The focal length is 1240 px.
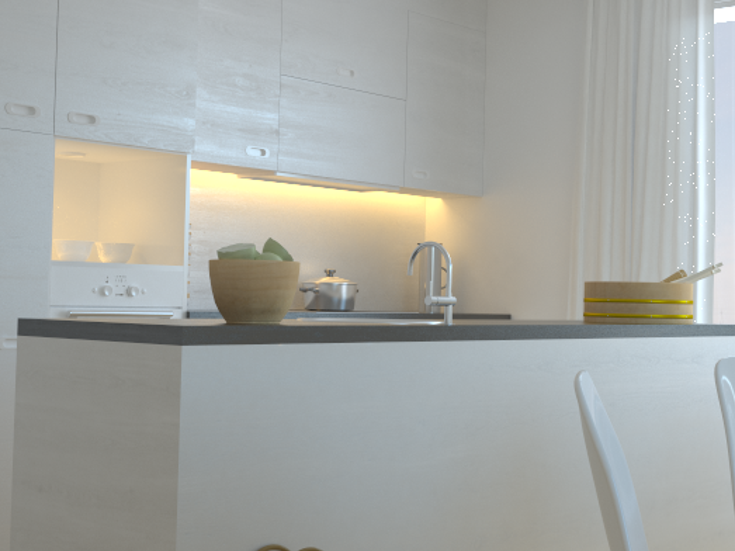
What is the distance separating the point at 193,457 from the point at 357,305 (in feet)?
12.3

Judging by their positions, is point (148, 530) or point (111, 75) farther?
point (111, 75)

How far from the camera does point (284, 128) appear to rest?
17.7ft

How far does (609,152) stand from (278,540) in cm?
352

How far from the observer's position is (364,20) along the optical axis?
5.75 meters

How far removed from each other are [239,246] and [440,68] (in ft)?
11.5

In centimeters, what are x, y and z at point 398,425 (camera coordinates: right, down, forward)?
(7, 36, 297)

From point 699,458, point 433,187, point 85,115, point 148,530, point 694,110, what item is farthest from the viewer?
point 433,187

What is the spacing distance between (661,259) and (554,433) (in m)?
2.29

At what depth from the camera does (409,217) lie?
21.5 feet

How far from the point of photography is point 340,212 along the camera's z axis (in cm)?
619

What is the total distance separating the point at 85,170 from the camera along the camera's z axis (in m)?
5.14

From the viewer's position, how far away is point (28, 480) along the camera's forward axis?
2875 mm

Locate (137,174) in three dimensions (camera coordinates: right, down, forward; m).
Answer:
(-0.91, -0.40, 5.02)

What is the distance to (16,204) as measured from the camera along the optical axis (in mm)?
4271

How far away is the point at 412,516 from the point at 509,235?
3.39 m

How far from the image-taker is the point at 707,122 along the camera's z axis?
5.45m

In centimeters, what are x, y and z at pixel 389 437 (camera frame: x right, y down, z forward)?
(5, 38, 295)

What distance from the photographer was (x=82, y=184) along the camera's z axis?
16.8 ft

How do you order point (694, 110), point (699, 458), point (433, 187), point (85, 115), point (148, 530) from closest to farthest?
1. point (148, 530)
2. point (699, 458)
3. point (85, 115)
4. point (694, 110)
5. point (433, 187)

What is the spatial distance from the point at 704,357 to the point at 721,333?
141mm

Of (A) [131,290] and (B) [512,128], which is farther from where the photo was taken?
(B) [512,128]

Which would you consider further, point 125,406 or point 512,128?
point 512,128
